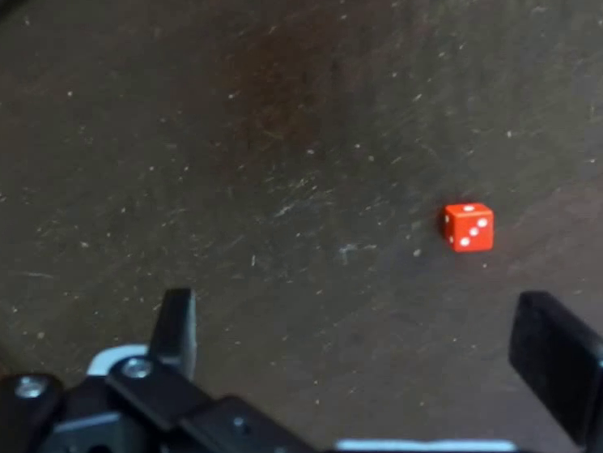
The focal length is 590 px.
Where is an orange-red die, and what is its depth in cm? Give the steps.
Location: (470, 215)
Edge pixels: (468, 203), (468, 251)
Size in pixels = 251 - 203 = 48 px
True size ≈ 1.9 cm
Depth = focal length × true size / size in pixels = 590 × 1.9 / 48 = 23.4 cm
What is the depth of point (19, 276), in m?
0.267
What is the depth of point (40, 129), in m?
0.247
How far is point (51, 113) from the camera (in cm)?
24.5
